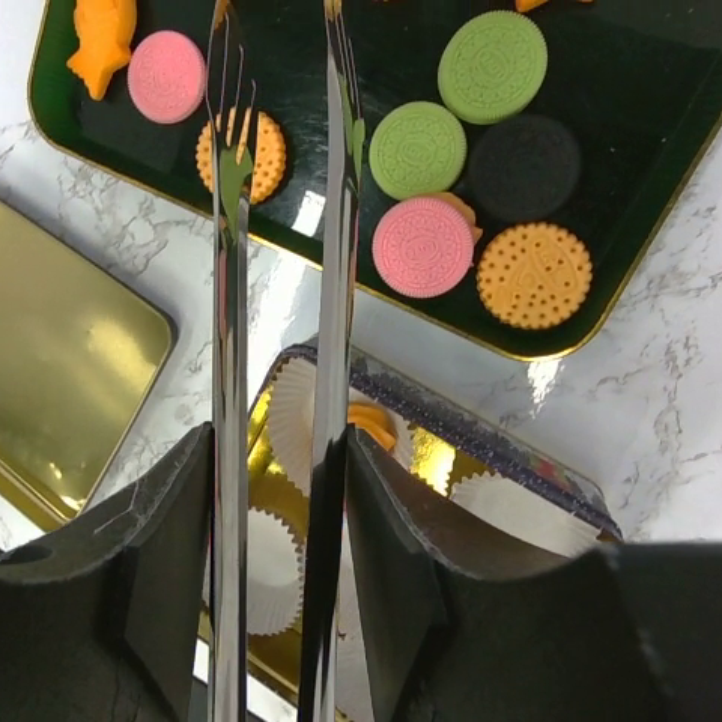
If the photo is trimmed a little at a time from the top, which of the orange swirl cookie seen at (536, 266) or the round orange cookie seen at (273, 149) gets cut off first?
The round orange cookie
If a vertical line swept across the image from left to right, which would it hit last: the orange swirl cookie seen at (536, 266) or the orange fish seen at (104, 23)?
The orange swirl cookie
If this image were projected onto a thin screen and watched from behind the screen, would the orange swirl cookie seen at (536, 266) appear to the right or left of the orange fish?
Left
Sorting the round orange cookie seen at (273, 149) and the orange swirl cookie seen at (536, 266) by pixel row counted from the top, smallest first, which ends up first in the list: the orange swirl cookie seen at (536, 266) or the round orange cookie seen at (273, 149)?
The round orange cookie
